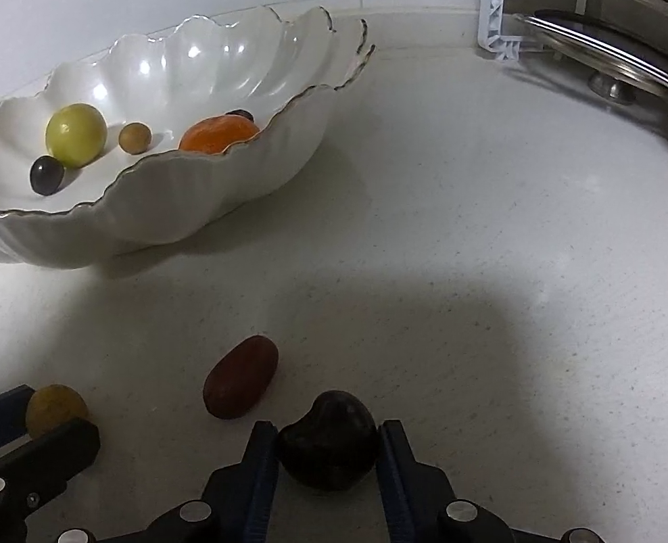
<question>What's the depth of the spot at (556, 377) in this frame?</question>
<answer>About 135 mm.</answer>
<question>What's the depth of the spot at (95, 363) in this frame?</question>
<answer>About 150 mm.</answer>
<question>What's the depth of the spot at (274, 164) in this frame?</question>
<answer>About 164 mm.</answer>
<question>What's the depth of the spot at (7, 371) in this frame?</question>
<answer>About 148 mm.</answer>
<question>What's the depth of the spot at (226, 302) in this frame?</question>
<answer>About 168 mm.</answer>
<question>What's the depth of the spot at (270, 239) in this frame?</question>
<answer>About 194 mm.</answer>
